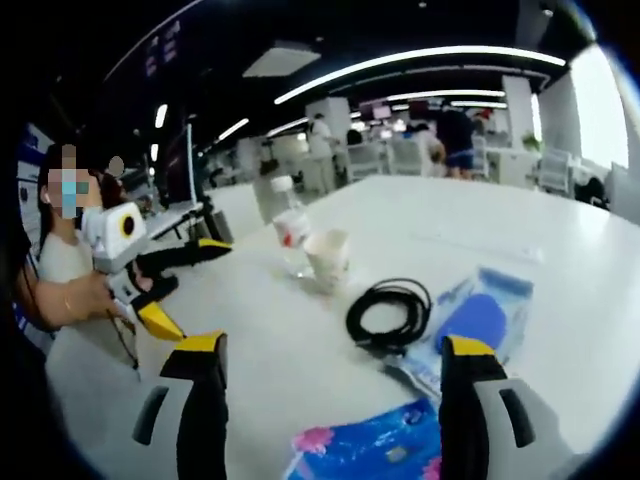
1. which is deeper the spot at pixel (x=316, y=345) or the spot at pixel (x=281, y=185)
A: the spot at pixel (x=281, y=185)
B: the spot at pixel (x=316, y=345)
A: the spot at pixel (x=281, y=185)
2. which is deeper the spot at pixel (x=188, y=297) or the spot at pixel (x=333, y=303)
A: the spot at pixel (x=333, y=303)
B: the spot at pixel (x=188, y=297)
B: the spot at pixel (x=188, y=297)
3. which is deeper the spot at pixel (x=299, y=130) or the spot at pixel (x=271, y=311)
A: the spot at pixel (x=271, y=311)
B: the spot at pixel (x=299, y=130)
B: the spot at pixel (x=299, y=130)
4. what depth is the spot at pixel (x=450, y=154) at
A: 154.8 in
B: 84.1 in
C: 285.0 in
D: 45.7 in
B: 84.1 in
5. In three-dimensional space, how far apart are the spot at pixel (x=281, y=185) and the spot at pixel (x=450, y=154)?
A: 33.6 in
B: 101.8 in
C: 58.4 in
B: 101.8 in
